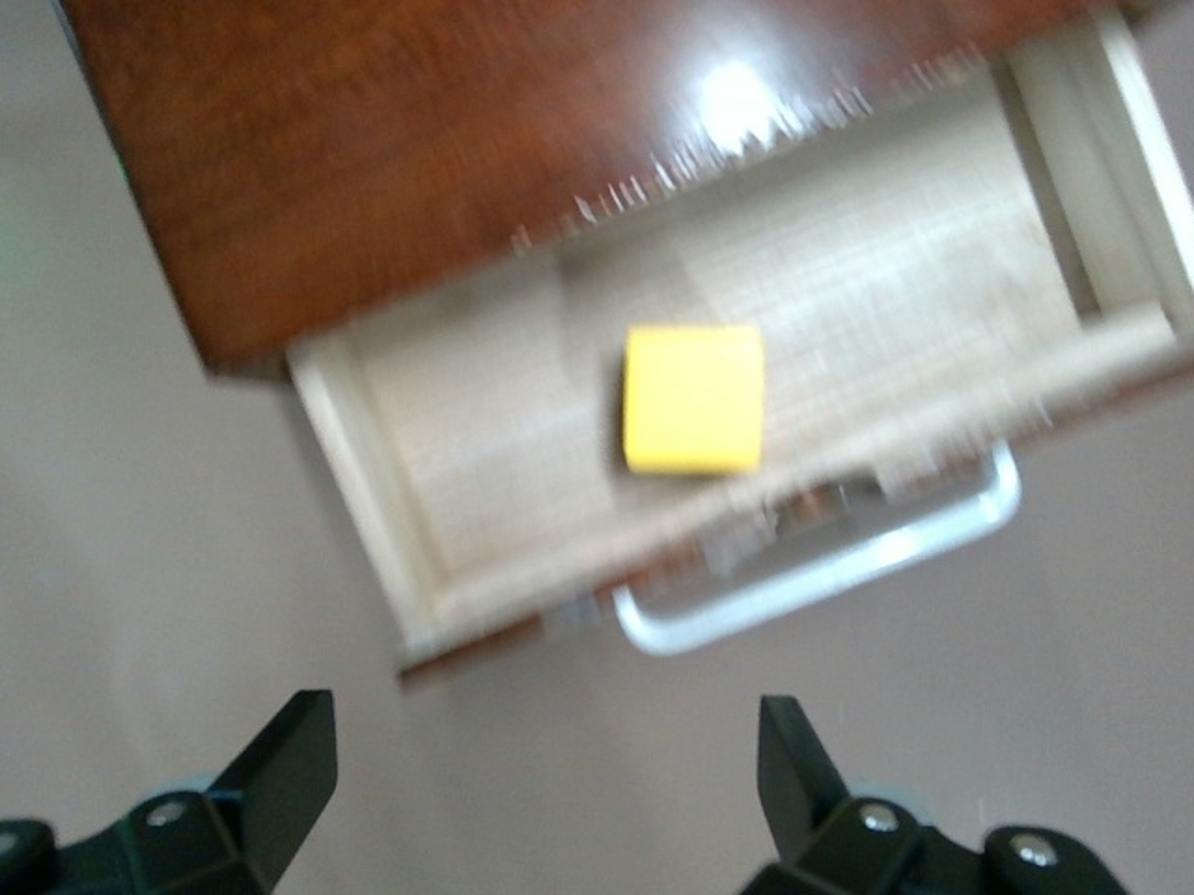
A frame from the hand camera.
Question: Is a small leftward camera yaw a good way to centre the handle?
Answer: no

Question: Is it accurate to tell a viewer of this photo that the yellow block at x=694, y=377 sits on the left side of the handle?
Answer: yes

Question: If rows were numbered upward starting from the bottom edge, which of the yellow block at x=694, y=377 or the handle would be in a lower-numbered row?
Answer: the handle

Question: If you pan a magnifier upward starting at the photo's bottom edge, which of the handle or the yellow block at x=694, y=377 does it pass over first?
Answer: the handle

